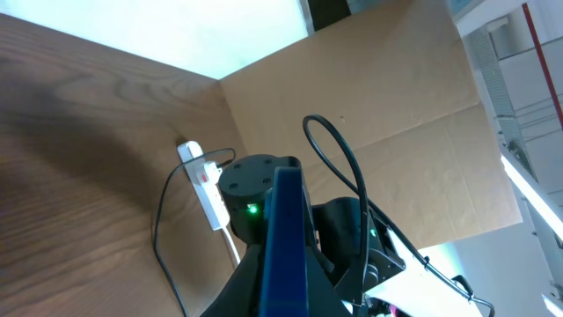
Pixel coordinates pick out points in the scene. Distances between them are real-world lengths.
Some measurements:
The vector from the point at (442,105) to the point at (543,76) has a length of 104.9 inches.
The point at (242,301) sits 2.4 inches from the camera.
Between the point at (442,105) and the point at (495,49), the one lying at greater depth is the point at (495,49).
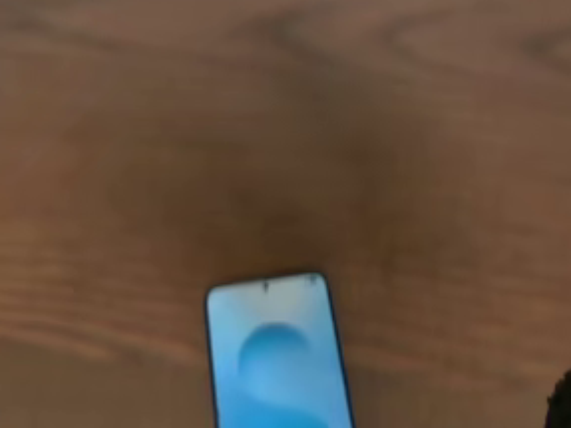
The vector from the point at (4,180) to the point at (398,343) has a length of 10.8 inches.
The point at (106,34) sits 18.8 inches from the camera.
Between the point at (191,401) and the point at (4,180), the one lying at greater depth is the point at (4,180).
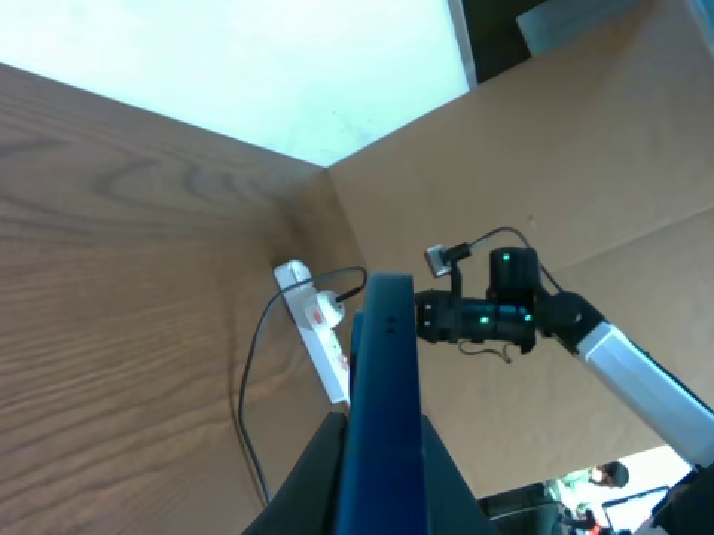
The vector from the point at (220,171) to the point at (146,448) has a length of 16.2 inches.
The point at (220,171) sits 27.0 inches from the camera.
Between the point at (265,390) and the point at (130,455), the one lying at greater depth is the point at (265,390).
